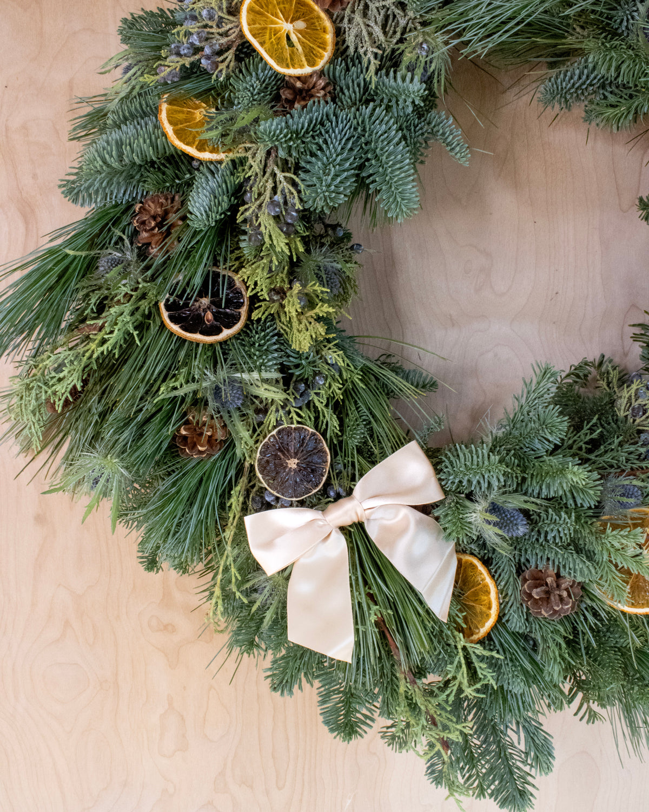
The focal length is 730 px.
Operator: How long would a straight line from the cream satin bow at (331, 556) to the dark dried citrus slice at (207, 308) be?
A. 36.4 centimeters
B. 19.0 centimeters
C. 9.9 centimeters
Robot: B.
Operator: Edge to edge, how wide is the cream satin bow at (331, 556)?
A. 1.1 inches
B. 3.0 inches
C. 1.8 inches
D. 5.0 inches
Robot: D.
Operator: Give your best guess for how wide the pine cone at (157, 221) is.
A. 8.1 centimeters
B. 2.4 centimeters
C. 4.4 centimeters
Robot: C.
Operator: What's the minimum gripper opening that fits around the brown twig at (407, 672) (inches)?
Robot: 0.2 inches.
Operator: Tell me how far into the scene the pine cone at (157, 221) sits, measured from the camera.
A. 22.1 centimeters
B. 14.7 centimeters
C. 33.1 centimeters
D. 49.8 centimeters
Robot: D.
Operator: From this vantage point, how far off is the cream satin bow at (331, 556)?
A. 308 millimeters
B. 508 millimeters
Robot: B.
